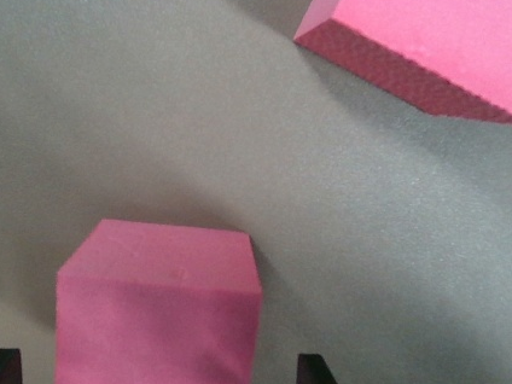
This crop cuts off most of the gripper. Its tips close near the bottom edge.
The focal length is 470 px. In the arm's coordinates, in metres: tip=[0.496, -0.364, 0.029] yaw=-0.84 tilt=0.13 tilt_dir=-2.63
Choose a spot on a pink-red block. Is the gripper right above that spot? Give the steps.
Pink-red block: pixel (157, 341)
Going straight down, the gripper lands at: (160, 376)
Gap right in the picture: about 0.003 m
Gap up in the picture: about 0.027 m
Picture right, in the arm's axes = (cos(yaw), sin(yaw)) = (cos(-0.84), sin(-0.84)) = (0.667, -0.745)
Picture up, in the arm's axes = (-sin(yaw), cos(yaw)) = (0.745, 0.667)
Move = gap right * picture right + gap up * picture up = 0.003 * (0.667, -0.745) + 0.027 * (0.745, 0.667) = (0.022, 0.016) m
Target = tip + move = (0.496, -0.364) + (0.022, 0.016) = (0.518, -0.348) m
Distance to move = sqrt(0.022^2 + 0.016^2) = 0.027 m
Lined up (within 0.02 m)? 0.027 >= 0.02, so no
